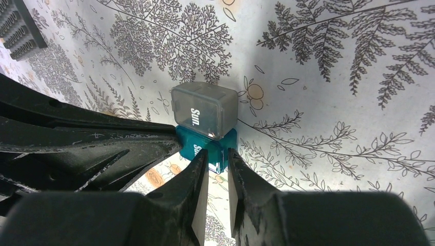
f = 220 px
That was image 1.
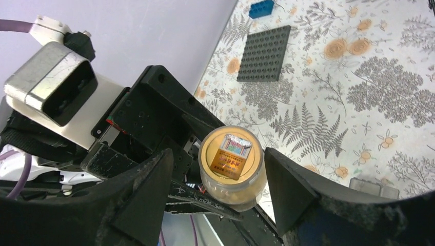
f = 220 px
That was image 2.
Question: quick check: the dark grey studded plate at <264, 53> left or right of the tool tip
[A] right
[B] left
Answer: A

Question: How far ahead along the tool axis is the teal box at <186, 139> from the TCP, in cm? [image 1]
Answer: 0.8 centimeters

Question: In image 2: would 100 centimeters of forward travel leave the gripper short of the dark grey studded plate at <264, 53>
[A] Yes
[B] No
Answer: B

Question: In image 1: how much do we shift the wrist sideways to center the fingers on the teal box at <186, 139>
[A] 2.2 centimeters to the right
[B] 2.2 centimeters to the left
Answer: B

